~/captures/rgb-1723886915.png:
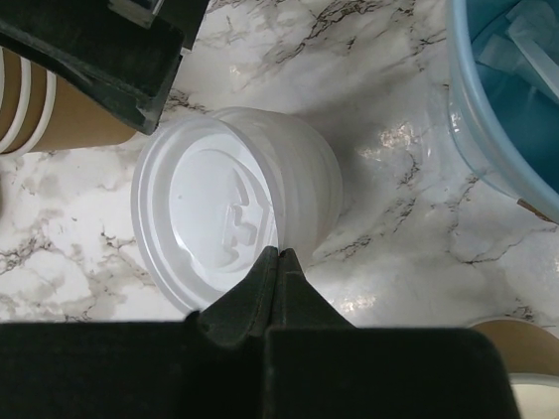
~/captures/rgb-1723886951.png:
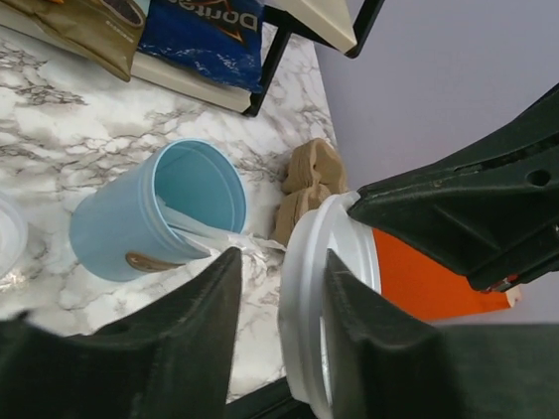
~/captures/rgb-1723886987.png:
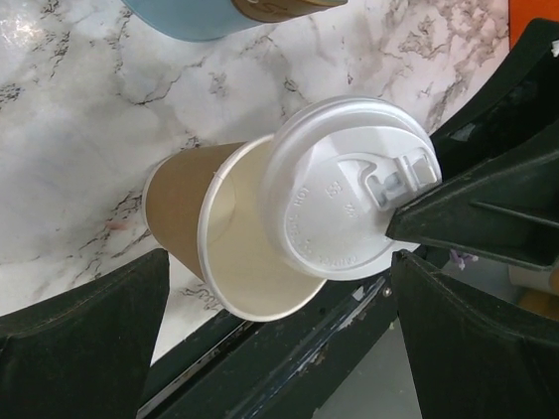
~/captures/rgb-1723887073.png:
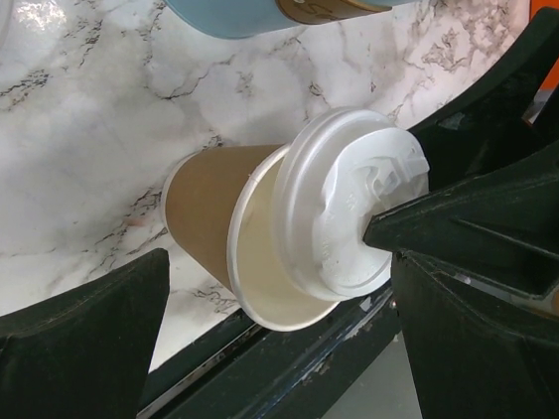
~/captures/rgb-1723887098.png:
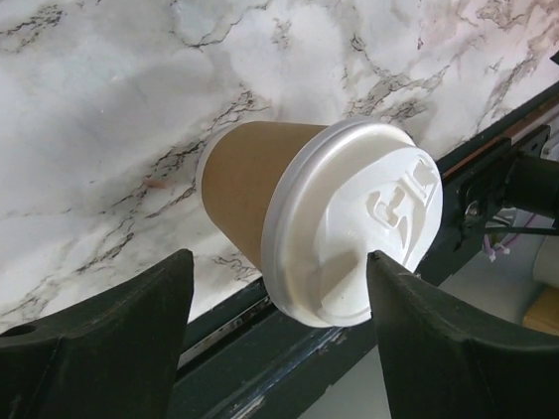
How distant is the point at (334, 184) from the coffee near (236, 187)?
~5.3 centimeters

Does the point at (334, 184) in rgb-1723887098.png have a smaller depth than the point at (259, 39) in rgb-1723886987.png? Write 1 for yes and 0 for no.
1

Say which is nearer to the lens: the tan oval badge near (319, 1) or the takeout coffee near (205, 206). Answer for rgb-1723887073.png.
the tan oval badge

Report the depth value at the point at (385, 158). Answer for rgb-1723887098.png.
~13.8 centimeters

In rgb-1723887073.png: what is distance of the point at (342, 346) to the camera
~36.0 centimeters

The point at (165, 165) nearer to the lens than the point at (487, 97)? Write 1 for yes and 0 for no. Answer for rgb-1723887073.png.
0

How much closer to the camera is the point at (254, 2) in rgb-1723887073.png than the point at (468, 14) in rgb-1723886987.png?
27.6 centimeters

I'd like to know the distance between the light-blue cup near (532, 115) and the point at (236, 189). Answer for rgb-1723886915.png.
~15.5 centimeters

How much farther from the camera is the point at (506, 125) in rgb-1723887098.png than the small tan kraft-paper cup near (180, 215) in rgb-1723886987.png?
24.9 centimeters

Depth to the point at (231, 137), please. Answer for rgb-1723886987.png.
~26.2 centimeters

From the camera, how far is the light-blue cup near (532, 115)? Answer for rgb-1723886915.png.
~19.2 centimeters

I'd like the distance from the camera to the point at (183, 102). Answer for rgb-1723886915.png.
~27.8 centimeters

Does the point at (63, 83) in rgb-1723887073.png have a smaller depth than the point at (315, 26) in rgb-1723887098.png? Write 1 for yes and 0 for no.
1

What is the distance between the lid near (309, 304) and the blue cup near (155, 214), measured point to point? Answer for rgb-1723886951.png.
~20.9 centimeters

